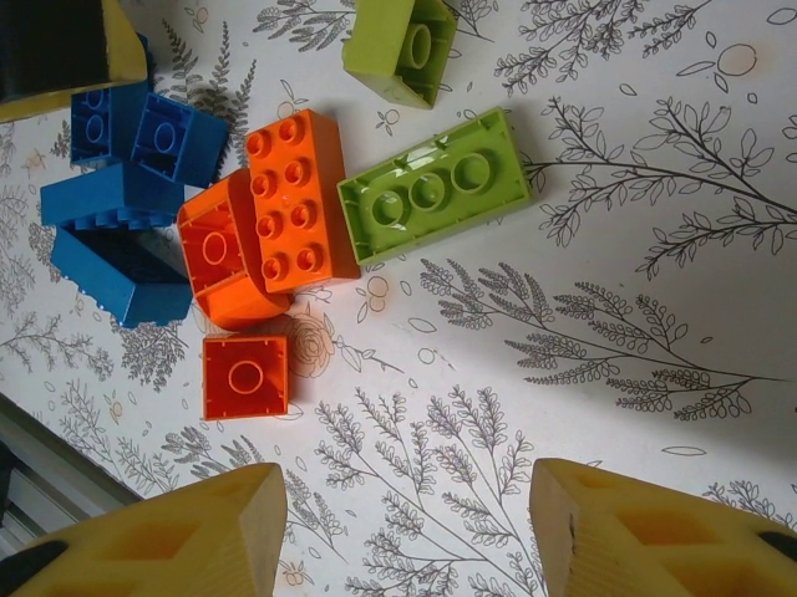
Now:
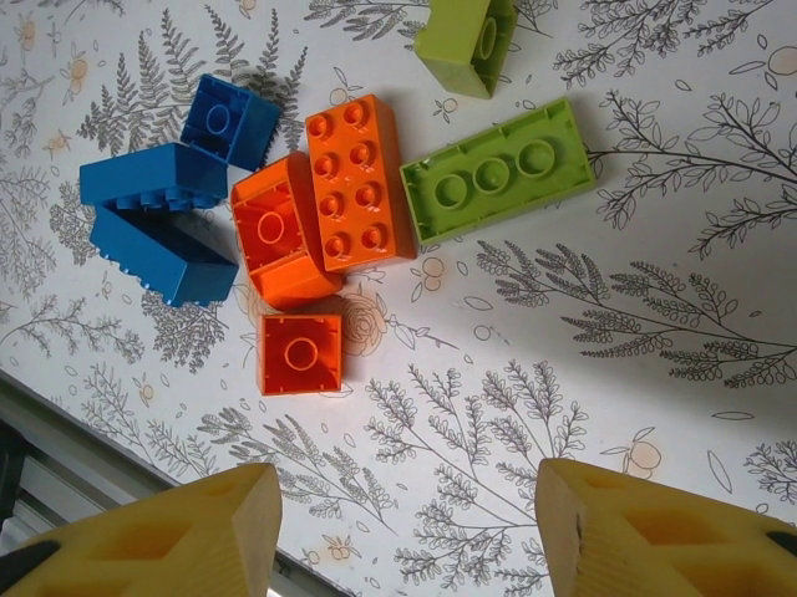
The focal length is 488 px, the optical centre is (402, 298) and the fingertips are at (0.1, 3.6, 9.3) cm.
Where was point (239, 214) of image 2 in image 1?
[185, 234]
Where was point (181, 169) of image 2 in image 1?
[128, 190]
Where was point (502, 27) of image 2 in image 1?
[439, 33]
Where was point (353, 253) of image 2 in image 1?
[290, 274]
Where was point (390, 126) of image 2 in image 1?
[332, 140]
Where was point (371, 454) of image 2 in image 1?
[322, 479]
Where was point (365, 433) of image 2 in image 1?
[315, 457]
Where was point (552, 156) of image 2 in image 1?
[487, 169]
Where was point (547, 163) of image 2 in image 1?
[483, 177]
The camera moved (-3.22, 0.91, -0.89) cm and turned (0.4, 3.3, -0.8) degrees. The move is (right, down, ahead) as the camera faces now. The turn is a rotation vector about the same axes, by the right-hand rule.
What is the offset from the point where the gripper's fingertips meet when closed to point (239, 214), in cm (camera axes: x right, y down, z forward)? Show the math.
Same point in image 1: (185, 234)
Lens distortion: small
With the camera's turn undone = (185, 234) rotated by (-0.4, -3.3, 0.8) degrees = (152, 232)
Parallax in x = 152 - 239 = -87 px
Pixels from centre = 152 - 402 = -250 px
Depth = (focal length * move right - pixels from centre * move ahead) / parallax = (488 * (-3.22) - (-250) * (-0.89)) / (-87) = (-1571.36 - 222.5) / (-87) = -1793.86 / (-87) = 20.6 cm
Right of the camera = (x - centre x) * depth / focal length = (239 - 402) * 20.6 / 488 = -6.9 cm
Down from the camera = (y - centre y) * depth / focal length = (214 - 298) * 20.6 / 488 = -3.5 cm
Offset = (right, down, depth) - fingertips = (-6.9, -3.5, 20.6) - (0.1, 3.6, 9.3) = (-7.0, -7.1, 11.3) cm
Is that point where the fingertips would close? no
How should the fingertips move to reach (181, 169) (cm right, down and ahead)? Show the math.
Same point in image 1: (128, 190)
Lens distortion: small
With the camera's turn undone = (128, 190) rotated by (-0.4, -3.3, 0.8) degrees = (92, 186)
Parallax in x = 92 - 181 = -89 px
Pixels from centre = 92 - 402 = -310 px
Depth = (focal length * move right - pixels from centre * move ahead) / parallax = (488 * (-3.22) - (-310) * (-0.89)) / (-89) = (-1571.36 - 275.9) / (-89) = -1847.26 / (-89) = 20.8 cm
Right of the camera = (x - centre x) * depth / focal length = (181 - 402) * 20.8 / 488 = -9.4 cm
Down from the camera = (y - centre y) * depth / focal length = (169 - 298) * 20.8 / 488 = -5.5 cm
Offset = (right, down, depth) - fingertips = (-9.4, -5.5, 20.8) - (0.1, 3.6, 9.3) = (-9.5, -9.1, 11.5) cm
Is that point where the fingertips would close? no
